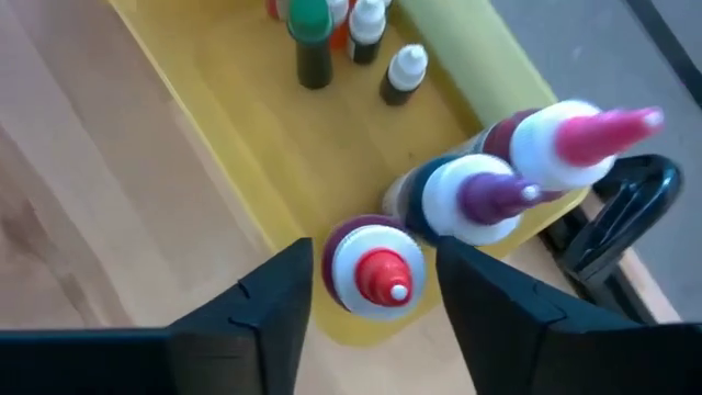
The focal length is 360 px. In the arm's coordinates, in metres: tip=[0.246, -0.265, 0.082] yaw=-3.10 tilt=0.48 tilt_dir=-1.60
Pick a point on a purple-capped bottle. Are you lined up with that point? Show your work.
Purple-capped bottle: pixel (462, 198)
Spot straight below the gripper: (382, 256)
Error right in the picture ≈ 0.021 m
Error up in the picture ≈ 0.016 m
Picture right, in the arm's axes = (cos(yaw), sin(yaw)) = (cos(-3.10), sin(-3.10)) = (-0.999, -0.042)
Picture up, in the arm's axes = (-sin(yaw), cos(yaw)) = (0.042, -0.999)
Move = error right × picture right + error up × picture up = 0.021 × (-0.999, -0.042) + 0.016 × (0.042, -0.999) = (-0.020, -0.017) m
Target = tip + move = (0.246, -0.265) + (-0.020, -0.017) = (0.226, -0.282) m
Length of the move = √((-0.020)² + (-0.017)²) = 0.026 m
Lined up (within 0.02 m)? 0.026 ≥ 0.02, so no
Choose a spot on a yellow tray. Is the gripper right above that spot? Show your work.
Yellow tray: pixel (313, 148)
Spot straight below the gripper: (382, 256)
Error right in the picture ≈ -0.028 m
Error up in the picture ≈ 0.055 m
Picture right, in the arm's axes = (cos(yaw), sin(yaw)) = (cos(-3.10), sin(-3.10)) = (-0.999, -0.042)
Picture up, in the arm's axes = (-sin(yaw), cos(yaw)) = (0.042, -0.999)
Move = error right × picture right + error up × picture up = -0.028 × (-0.999, -0.042) + 0.055 × (0.042, -0.999) = (0.030, -0.054) m
Target = tip + move = (0.246, -0.265) + (0.030, -0.054) = (0.276, -0.319) m
Length of the move = √(0.030² + (-0.054)²) = 0.062 m
Lined up (within 0.02 m)? 0.062 ≥ 0.02, so no
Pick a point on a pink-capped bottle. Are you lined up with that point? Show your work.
Pink-capped bottle: pixel (562, 142)
Spot straight below the gripper: (382, 256)
Error right in the picture ≈ 0.051 m
Error up in the picture ≈ 0.033 m
Picture right, in the arm's axes = (cos(yaw), sin(yaw)) = (cos(-3.10), sin(-3.10)) = (-0.999, -0.042)
Picture up, in the arm's axes = (-sin(yaw), cos(yaw)) = (0.042, -0.999)
Move = error right × picture right + error up × picture up = 0.051 × (-0.999, -0.042) + 0.033 × (0.042, -0.999) = (-0.050, -0.035) m
Target = tip + move = (0.246, -0.265) + (-0.050, -0.035) = (0.196, -0.300) m
Length of the move = √((-0.050)² + (-0.035)²) = 0.061 m
Lined up (within 0.02 m)? 0.061 ≥ 0.02, so no
